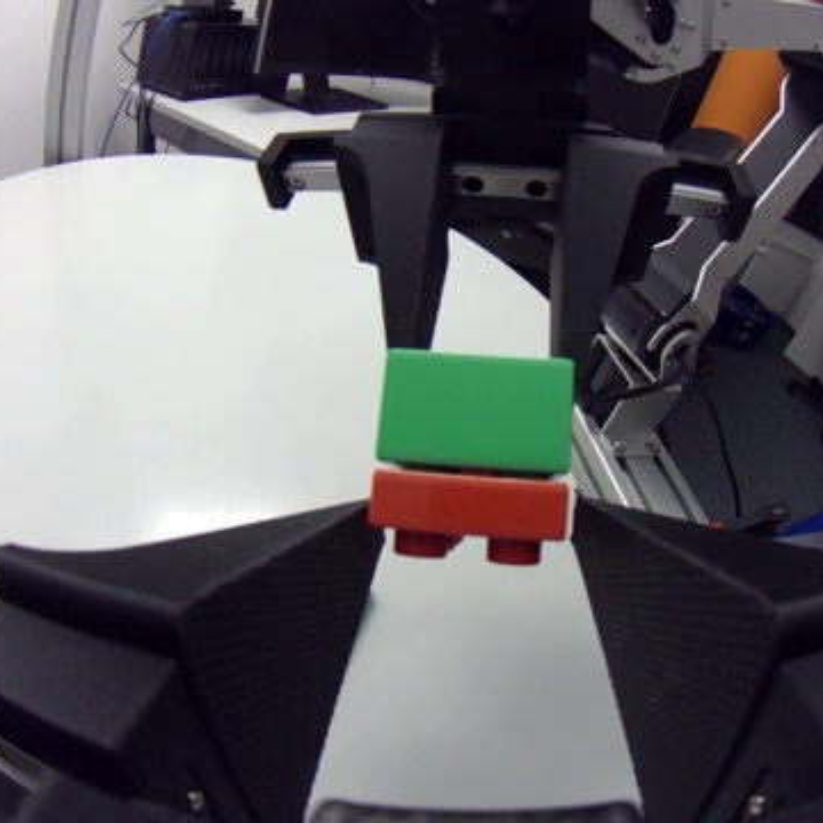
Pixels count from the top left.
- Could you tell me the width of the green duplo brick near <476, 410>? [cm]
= 1.8
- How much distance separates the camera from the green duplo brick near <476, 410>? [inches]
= 3.3
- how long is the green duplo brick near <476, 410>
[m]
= 0.030
